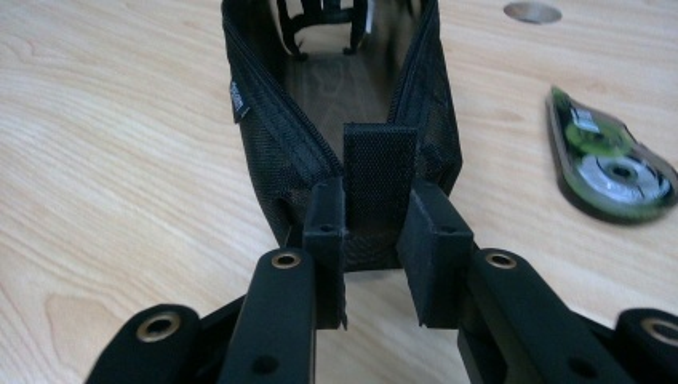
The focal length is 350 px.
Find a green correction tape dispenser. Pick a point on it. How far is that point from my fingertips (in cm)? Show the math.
Where the fingertips would meet: at (365, 218), depth ≈ 11.2 cm
Green correction tape dispenser: at (619, 184), depth ≈ 16.3 cm
Ahead = object depth − fingertip depth = 16.3 − 11.2 = 5.1 cm
Right of the fingertips ≈ 12.4 cm
Down from the fingertips ≈ -1.2 cm
Total distance = √(ahead² + right² + down²) = √(5.1² + 12.4² + (-1.2)²) = 13.5 cm
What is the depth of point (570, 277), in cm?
14.9
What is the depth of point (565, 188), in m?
0.18
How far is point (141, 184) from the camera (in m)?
0.19
